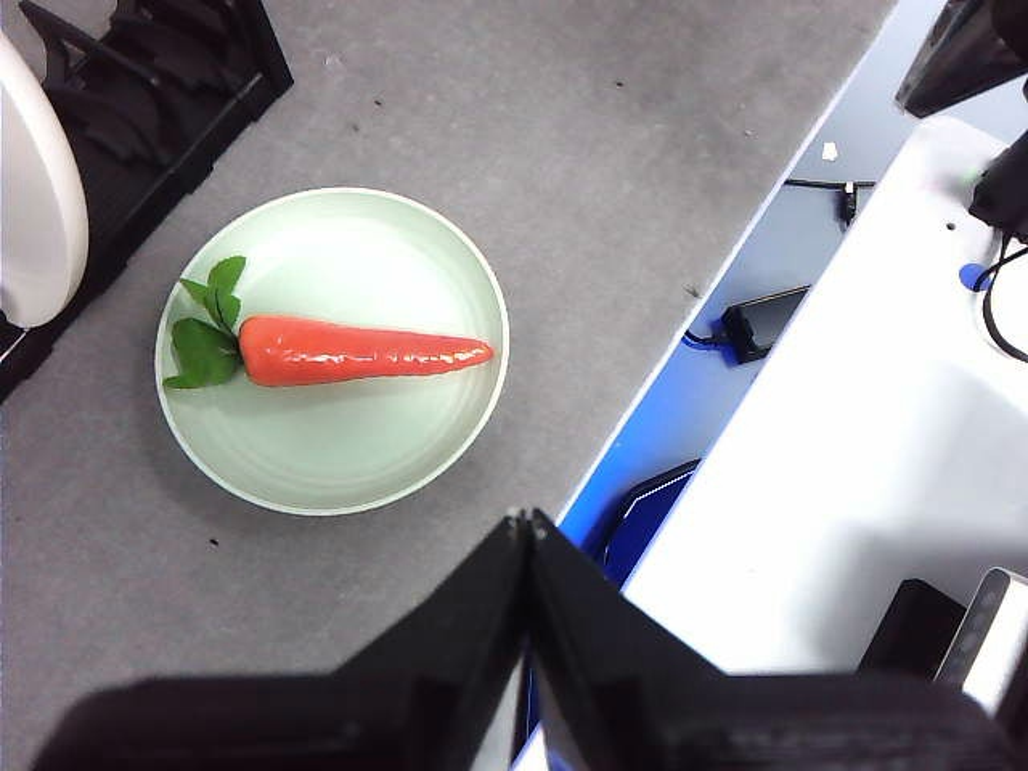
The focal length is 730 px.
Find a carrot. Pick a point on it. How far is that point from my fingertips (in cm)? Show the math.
Where the fingertips would meet: at (525, 533), depth ≈ 13.3 cm
Carrot: at (286, 349), depth ≈ 39.6 cm
Ahead = object depth − fingertip depth = 39.6 − 13.3 = 26.3 cm
Right of the fingertips ≈ -12.9 cm
Down from the fingertips ≈ -4.7 cm
Total distance = √(ahead² + right² + down²) = √(26.3² + (-12.9)² + (-4.7)²) = 29.7 cm
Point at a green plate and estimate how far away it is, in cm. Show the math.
Position in the image: (347, 256)
Edges: (331, 188), (331, 513)
Size in the image = 513 − 188 = 325 px
True size ≈ 19.5 cm
Distance from the camera = focal length × true size / size in the image = 730 × 19.5 / 325 = 43.8 cm
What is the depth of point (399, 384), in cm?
42.9
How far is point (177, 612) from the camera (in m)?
0.39
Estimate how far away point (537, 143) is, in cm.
48.6
